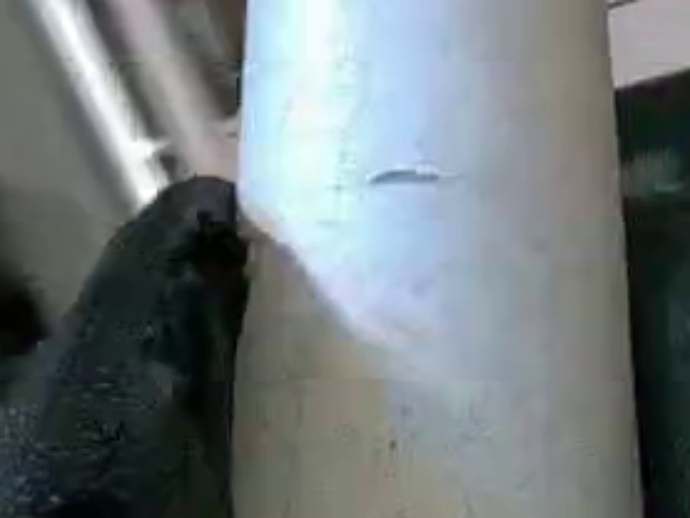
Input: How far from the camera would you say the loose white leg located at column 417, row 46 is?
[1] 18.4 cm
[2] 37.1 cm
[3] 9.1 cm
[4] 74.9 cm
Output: [3] 9.1 cm
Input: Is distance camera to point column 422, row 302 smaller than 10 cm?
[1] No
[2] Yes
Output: [2] Yes
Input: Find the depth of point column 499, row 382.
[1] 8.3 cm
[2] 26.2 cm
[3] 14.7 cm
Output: [1] 8.3 cm
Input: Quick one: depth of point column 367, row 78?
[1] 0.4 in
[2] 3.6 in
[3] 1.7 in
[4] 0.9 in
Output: [2] 3.6 in
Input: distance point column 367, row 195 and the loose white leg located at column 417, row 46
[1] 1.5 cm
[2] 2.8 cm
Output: [1] 1.5 cm
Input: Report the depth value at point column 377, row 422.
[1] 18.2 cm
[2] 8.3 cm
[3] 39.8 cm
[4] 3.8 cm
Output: [2] 8.3 cm
